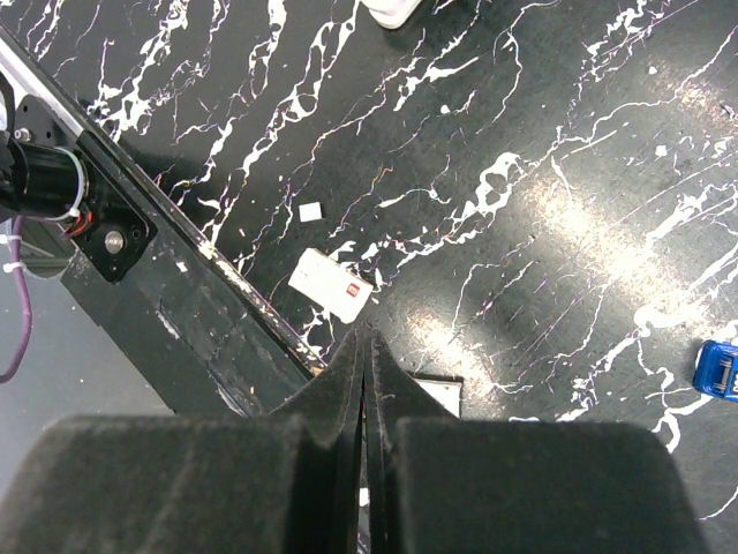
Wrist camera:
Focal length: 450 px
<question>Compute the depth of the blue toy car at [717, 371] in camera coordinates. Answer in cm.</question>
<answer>I'd say 25.2 cm.</answer>
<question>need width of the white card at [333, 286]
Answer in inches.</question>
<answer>Somewhere near 1.3 in.</answer>
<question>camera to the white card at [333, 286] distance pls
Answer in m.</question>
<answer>The camera is 0.321 m from the white card at [333, 286].</answer>
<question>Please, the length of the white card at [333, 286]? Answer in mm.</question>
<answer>56 mm, roughly.</answer>
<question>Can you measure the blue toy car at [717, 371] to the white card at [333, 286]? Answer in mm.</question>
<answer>237 mm</answer>
